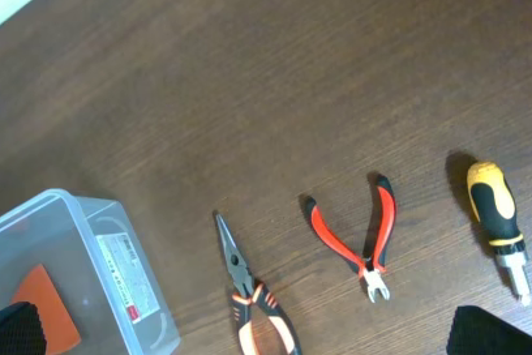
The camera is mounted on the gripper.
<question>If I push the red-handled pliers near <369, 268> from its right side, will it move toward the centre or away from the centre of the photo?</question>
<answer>toward the centre</answer>
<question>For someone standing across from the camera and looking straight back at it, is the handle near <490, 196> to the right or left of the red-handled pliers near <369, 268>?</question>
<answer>left</answer>
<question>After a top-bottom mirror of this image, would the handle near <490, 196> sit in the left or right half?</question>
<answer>right</answer>
